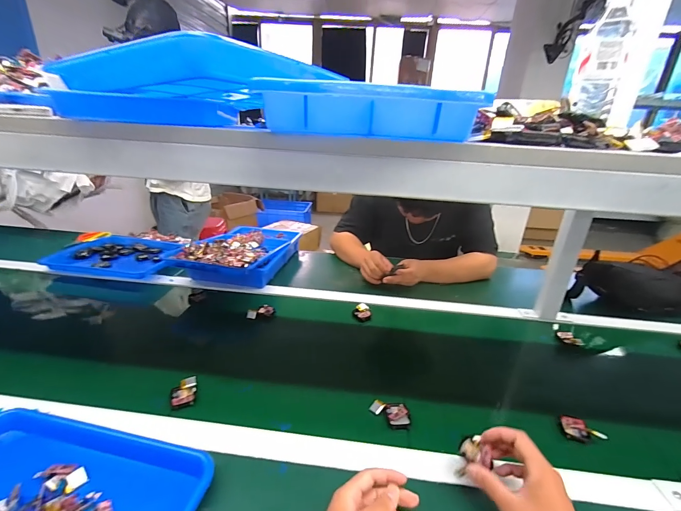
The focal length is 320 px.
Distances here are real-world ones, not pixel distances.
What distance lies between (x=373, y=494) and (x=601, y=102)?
0.65 metres

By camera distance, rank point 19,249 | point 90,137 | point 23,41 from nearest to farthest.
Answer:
1. point 90,137
2. point 19,249
3. point 23,41

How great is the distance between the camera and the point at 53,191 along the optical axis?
40.68 inches

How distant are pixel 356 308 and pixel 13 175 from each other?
1.14m

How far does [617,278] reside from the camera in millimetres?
815

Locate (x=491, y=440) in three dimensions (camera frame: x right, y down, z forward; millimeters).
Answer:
(186, 228, 390)

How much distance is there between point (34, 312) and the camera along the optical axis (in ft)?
3.77

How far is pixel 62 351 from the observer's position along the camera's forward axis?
1.29 m

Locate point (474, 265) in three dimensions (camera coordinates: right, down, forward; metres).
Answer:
(0.386, 0.029, 0.912)

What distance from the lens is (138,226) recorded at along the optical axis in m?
2.25

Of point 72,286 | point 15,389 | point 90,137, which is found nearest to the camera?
point 90,137

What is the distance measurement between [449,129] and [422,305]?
61.6cm

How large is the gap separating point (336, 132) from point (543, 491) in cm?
42.5

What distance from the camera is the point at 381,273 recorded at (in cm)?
86.1

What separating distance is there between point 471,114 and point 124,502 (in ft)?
1.85

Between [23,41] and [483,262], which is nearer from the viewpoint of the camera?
[483,262]

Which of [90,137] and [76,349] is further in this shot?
[76,349]

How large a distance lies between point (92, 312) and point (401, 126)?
144.4 centimetres

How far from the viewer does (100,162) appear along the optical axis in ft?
1.12

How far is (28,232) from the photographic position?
1.28 metres

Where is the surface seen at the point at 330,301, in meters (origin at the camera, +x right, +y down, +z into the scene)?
(-0.025, 0.120, 0.834)

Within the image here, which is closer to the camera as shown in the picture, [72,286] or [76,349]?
[72,286]

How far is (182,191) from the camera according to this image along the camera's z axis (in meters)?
1.31
